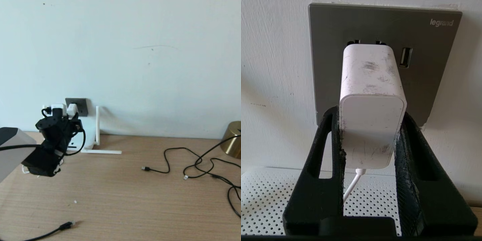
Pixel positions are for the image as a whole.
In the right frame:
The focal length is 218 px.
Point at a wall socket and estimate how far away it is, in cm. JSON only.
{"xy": [427, 83], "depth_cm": 14.4}
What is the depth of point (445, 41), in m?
0.127
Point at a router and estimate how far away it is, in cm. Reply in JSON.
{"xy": [260, 201], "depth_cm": 19.3}
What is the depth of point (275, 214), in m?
0.185
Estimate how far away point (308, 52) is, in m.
0.144
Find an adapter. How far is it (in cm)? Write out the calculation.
Pixel: (372, 100)
Endpoints: (338, 112), (404, 112)
Size in pixels = 404 - 338 = 66 px
True size ≈ 2.9 cm
Distance from the camera = focal length * true size / size in pixels = 218 * 2.9 / 66 = 9.6 cm
